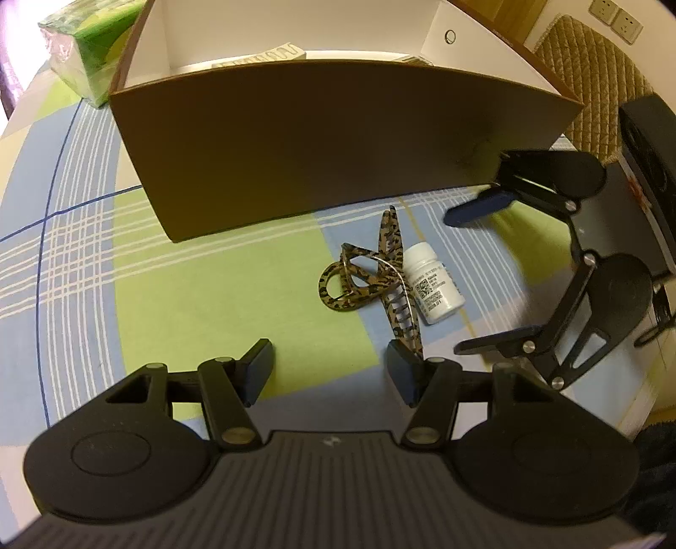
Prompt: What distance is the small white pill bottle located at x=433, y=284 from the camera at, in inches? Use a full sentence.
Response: The distance between the lens and the small white pill bottle located at x=433, y=284 is 7.0 inches.

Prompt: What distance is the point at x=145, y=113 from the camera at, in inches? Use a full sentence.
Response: The distance between the lens and the point at x=145, y=113 is 4.0 inches.

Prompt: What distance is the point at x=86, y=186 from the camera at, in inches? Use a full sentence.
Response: The distance between the lens and the point at x=86, y=186 is 7.7 inches.

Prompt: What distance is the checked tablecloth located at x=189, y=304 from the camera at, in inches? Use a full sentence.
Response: The distance between the lens and the checked tablecloth located at x=189, y=304 is 6.9 inches.

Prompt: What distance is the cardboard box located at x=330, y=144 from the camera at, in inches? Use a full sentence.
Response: The distance between the lens and the cardboard box located at x=330, y=144 is 6.3 inches.

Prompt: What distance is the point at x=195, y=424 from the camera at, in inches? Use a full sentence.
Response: The distance between the lens and the point at x=195, y=424 is 5.6 inches.

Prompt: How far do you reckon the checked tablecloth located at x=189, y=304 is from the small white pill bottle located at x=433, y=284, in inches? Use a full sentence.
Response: The checked tablecloth located at x=189, y=304 and the small white pill bottle located at x=433, y=284 are 5.7 inches apart.

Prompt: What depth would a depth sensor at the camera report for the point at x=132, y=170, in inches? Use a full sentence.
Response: The distance from the camera to the point at x=132, y=170 is 8.2 inches.

